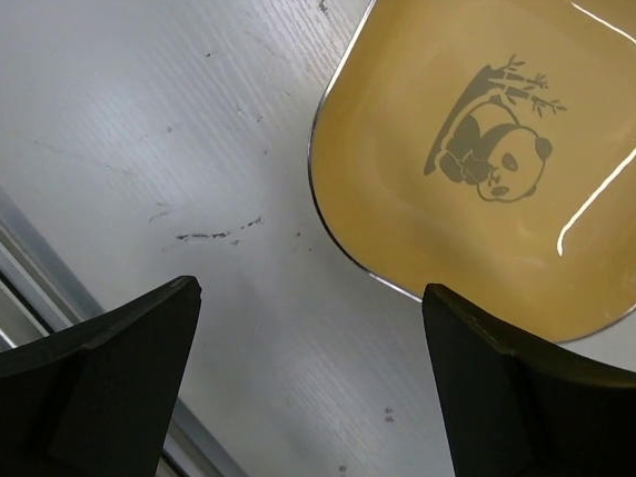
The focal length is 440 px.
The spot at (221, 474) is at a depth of 9.1 inches.
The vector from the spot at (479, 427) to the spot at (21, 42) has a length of 8.5 inches.
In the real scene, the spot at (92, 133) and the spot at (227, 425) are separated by 6.0 inches, point to point.
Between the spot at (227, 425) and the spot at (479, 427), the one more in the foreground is the spot at (479, 427).
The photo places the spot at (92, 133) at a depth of 7.4 inches.
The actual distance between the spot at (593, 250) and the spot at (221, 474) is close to 8.5 inches.
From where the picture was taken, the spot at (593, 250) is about 7.4 inches away.
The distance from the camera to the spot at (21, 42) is 7.1 inches.
